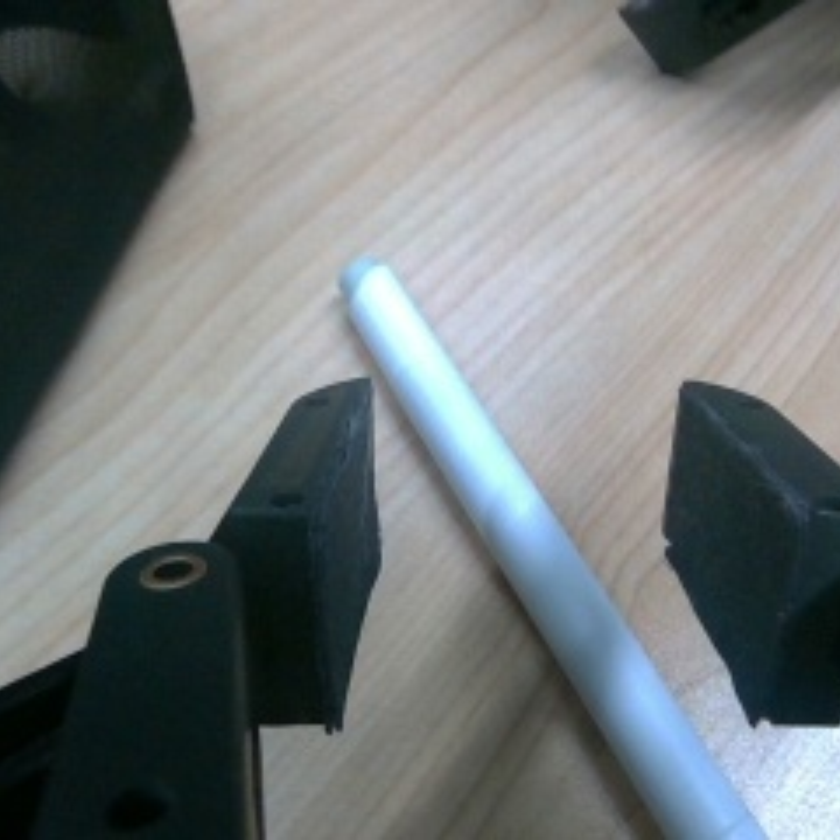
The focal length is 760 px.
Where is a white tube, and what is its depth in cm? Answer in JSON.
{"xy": [694, 803], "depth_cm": 10.8}
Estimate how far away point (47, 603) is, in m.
0.132
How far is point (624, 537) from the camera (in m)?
0.138
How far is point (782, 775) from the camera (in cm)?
11.9
